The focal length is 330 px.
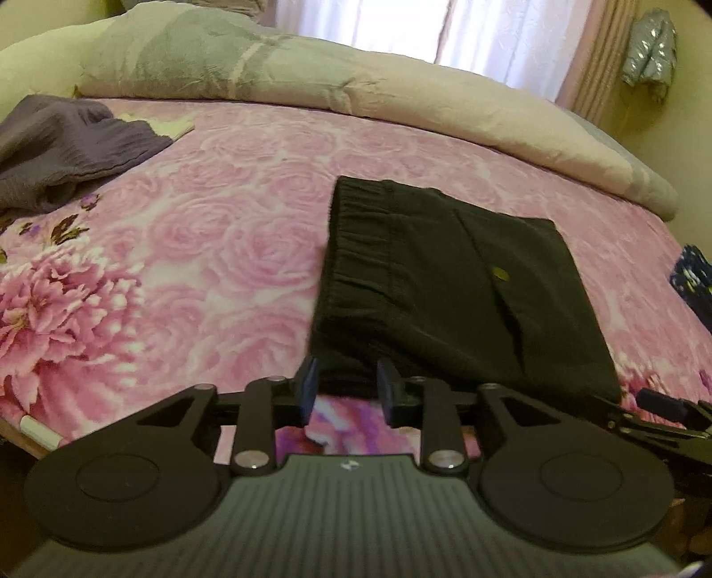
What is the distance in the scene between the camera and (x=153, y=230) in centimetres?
32.2

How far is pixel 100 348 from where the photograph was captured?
215mm

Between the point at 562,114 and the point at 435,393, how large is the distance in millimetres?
1330

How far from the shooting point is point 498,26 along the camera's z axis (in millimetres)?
1311

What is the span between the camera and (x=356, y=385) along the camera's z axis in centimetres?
22.6

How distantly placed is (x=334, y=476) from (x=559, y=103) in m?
2.323

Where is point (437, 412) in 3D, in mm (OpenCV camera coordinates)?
(23, 34, 81)

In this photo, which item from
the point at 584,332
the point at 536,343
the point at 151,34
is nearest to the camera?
the point at 536,343

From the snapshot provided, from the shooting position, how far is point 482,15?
4.207 feet

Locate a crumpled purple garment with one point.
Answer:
(66,147)

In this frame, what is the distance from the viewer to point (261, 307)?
27.8cm

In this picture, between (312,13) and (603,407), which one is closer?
(603,407)

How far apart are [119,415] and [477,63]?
2.116 m

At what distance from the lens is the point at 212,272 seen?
11.64 inches

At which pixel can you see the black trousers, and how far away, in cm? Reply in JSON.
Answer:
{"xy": [450, 284], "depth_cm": 23.2}

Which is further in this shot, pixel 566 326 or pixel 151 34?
pixel 151 34

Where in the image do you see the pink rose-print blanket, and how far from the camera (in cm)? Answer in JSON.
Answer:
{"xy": [213, 231], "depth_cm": 33.7}

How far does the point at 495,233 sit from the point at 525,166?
1.838 feet

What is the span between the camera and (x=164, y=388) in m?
0.208

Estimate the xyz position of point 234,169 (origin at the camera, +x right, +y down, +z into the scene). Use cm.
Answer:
(-16.8, -16.7, 43.9)
